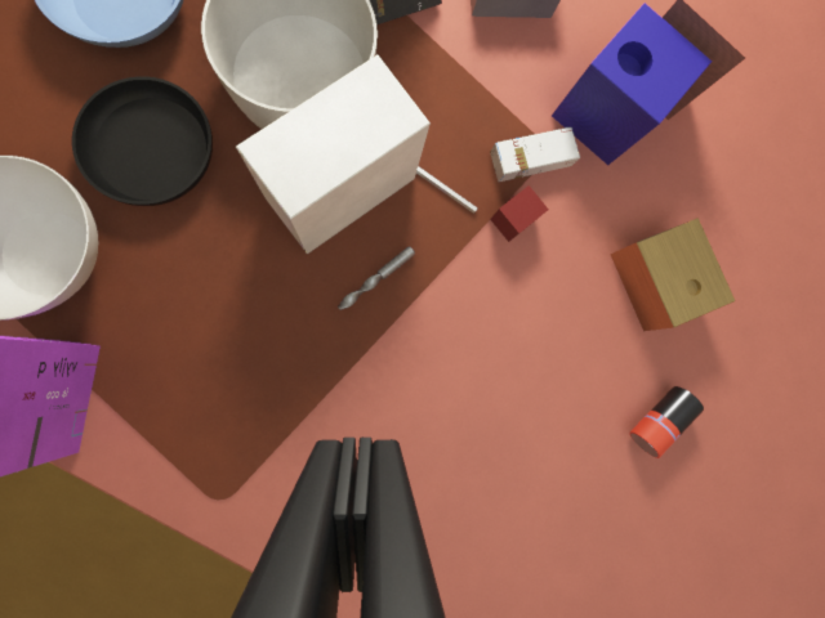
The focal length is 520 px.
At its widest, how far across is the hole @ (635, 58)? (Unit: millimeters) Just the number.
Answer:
25
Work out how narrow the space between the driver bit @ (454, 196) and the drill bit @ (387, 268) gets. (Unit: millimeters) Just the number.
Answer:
51
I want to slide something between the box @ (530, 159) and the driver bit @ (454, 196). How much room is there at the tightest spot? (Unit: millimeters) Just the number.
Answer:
28
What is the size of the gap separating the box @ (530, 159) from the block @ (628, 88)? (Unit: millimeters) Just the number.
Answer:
8
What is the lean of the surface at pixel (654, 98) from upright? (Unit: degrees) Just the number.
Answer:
90
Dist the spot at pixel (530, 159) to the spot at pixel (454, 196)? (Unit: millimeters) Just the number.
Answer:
64
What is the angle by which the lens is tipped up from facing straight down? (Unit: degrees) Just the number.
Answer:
8
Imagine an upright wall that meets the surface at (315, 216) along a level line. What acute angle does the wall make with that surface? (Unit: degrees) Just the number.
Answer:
0
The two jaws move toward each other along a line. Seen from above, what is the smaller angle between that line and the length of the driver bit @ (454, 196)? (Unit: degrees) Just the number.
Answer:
35
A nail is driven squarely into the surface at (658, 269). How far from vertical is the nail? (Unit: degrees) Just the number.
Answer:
1
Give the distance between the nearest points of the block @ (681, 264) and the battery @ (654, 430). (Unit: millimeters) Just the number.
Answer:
45
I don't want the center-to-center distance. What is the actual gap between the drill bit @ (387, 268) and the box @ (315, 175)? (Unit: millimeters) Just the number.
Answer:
40
